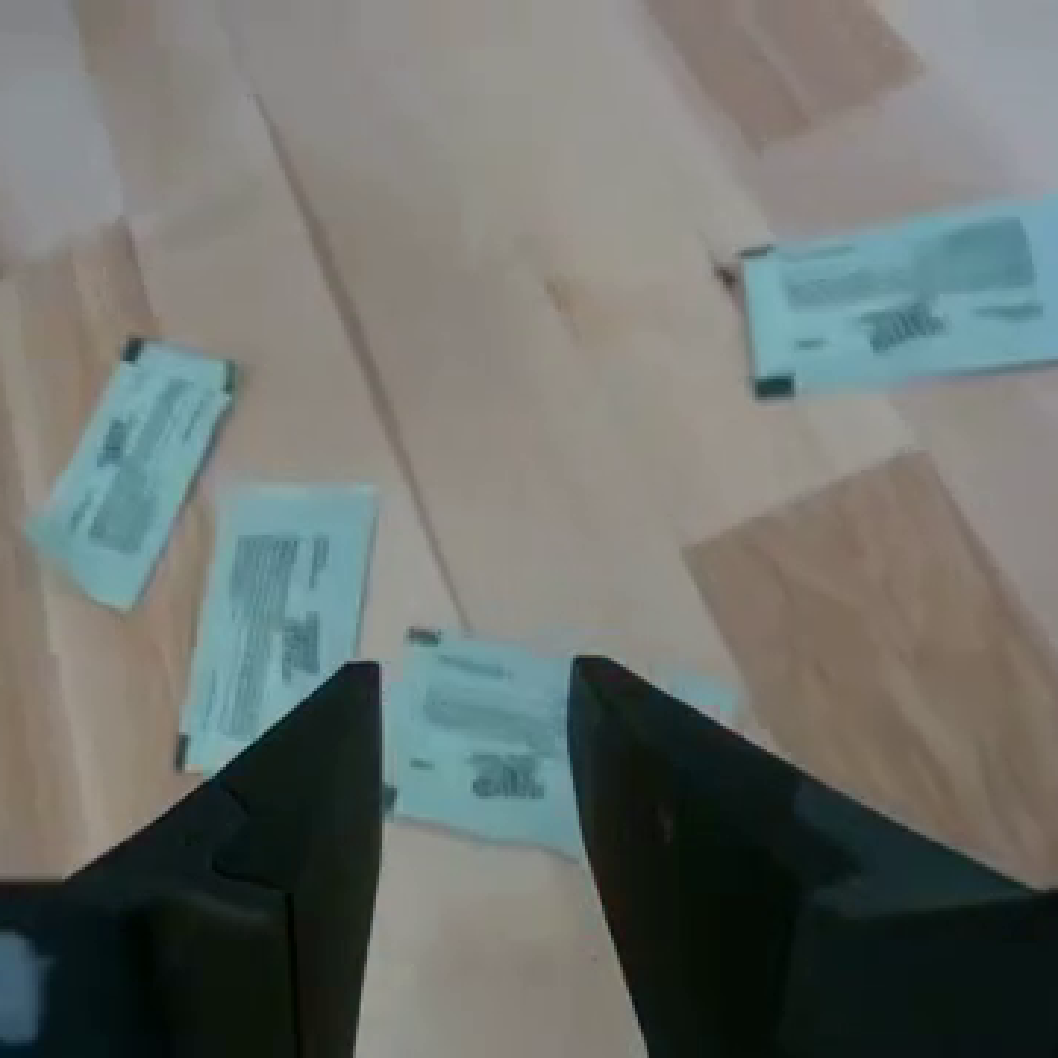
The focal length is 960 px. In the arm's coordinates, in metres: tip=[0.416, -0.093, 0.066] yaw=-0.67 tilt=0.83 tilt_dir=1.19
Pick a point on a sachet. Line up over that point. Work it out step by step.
Sachet: pixel (486, 733)
Going straight down, the gripper lands at: (571, 803)
Gap right in the image ≈ -0.015 m
Gap up in the image ≈ 0.014 m
Image right, in the arm's axes = (cos(yaw), sin(yaw)) = (cos(-0.67), sin(-0.67)) = (0.784, -0.621)
Image up, in the arm's axes = (-sin(yaw), cos(yaw)) = (0.621, 0.784)
Move = gap right × image right + gap up × image up = -0.015 × (0.784, -0.621) + 0.014 × (0.621, 0.784) = (-0.003, 0.020) m
New position = tip + move = (0.416, -0.093) + (-0.003, 0.020) = (0.413, -0.073) m
Distance to move = √((-0.003)² + 0.020²) = 0.02022 m
Lined up before moving (within 0.02 m)? 0.02022 ≥ 0.02, so no
